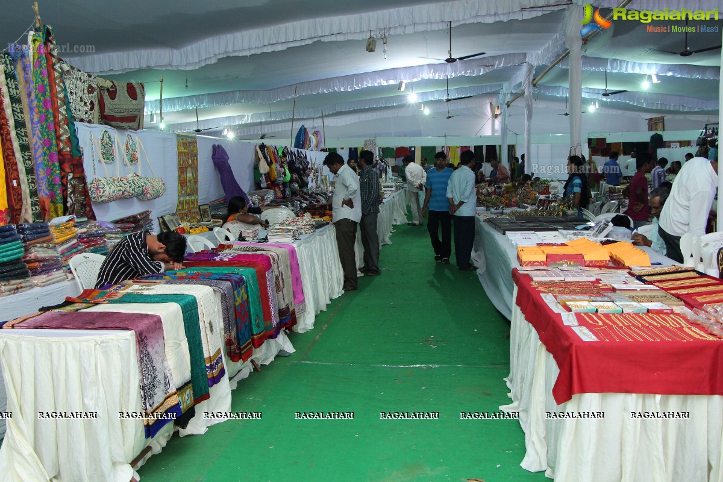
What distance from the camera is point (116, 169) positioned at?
426cm

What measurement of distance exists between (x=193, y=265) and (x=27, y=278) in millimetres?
931

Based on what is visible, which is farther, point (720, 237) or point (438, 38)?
point (438, 38)

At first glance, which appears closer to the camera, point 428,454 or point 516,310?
point 428,454

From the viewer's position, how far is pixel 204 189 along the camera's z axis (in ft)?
19.5

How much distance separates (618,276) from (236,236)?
3624 millimetres

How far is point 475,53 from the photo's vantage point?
34.8 ft

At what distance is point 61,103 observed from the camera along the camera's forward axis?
3555 mm

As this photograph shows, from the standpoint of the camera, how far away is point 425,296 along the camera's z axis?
5582 millimetres

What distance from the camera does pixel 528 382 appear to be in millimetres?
2689

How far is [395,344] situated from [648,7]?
5.83 metres

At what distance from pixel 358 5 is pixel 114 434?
6.39m

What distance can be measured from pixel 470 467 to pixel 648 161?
5249 mm

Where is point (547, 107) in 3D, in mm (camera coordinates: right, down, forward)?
(6913, -4947, 19703)

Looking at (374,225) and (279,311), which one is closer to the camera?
(279,311)

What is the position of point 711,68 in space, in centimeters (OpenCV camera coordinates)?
(754, -370, 1144)

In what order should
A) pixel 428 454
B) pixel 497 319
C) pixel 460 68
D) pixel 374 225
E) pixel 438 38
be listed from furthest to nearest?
pixel 460 68, pixel 438 38, pixel 374 225, pixel 497 319, pixel 428 454

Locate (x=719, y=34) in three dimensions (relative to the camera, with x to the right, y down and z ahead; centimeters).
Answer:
(592, -342, 878)

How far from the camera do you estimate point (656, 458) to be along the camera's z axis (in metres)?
2.01

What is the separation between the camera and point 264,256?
369 cm

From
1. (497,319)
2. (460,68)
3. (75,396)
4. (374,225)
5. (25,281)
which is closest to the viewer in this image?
(75,396)

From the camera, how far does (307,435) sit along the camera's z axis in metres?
2.70

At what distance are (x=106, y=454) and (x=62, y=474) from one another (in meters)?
0.26
